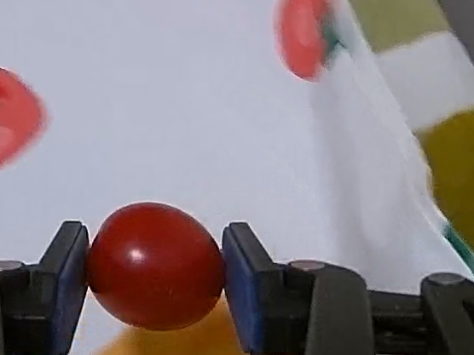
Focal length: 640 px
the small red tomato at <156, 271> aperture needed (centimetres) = 3
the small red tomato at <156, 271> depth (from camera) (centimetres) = 13
